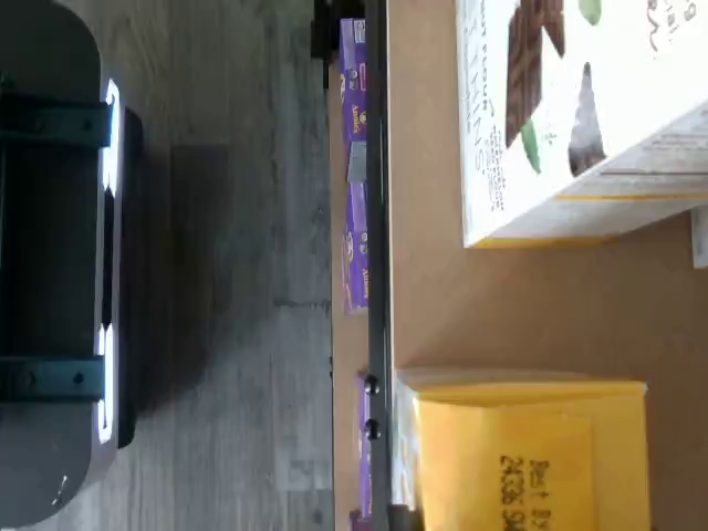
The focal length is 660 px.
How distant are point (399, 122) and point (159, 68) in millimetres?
833

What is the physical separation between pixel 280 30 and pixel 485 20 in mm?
865

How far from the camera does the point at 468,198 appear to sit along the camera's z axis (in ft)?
0.840

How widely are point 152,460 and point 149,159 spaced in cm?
43.1

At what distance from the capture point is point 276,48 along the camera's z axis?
1.017m

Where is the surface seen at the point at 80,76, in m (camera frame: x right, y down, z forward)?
(-0.274, -0.194, 0.650)

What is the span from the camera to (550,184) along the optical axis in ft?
0.557

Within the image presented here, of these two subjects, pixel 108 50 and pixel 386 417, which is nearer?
pixel 386 417

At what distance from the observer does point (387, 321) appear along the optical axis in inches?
10.90

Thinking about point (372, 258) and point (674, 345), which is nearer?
point (674, 345)

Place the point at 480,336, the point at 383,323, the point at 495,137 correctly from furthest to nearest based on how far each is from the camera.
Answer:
the point at 383,323
the point at 480,336
the point at 495,137

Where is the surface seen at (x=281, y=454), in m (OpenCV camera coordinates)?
(-0.117, 0.252, 0.954)

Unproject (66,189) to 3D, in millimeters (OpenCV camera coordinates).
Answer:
(-282, -84, 640)

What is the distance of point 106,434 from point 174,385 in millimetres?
287

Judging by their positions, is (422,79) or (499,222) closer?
(499,222)

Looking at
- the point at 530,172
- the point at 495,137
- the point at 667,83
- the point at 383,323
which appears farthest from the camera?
the point at 383,323

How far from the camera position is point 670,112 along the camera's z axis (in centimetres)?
11.3

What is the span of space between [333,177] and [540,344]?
28.07 inches

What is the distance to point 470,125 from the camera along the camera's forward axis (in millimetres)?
246

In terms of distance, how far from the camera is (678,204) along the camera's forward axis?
0.188 meters

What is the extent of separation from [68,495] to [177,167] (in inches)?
20.29

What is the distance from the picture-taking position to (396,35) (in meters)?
0.273

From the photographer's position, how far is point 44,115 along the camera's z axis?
62.1 centimetres
